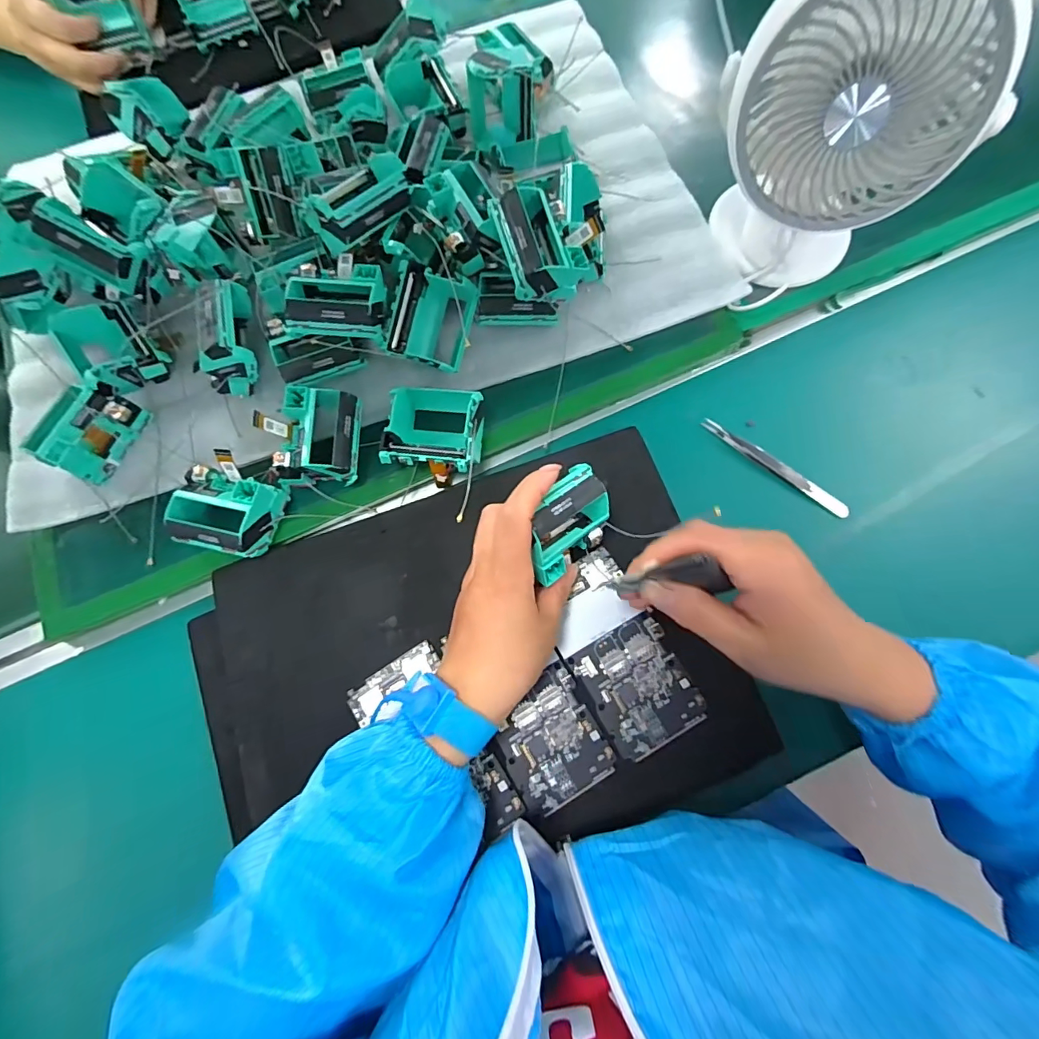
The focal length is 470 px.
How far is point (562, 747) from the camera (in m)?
0.309
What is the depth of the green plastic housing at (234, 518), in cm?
35.3
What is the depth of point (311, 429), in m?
0.347
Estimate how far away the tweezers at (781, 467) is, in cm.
37.6
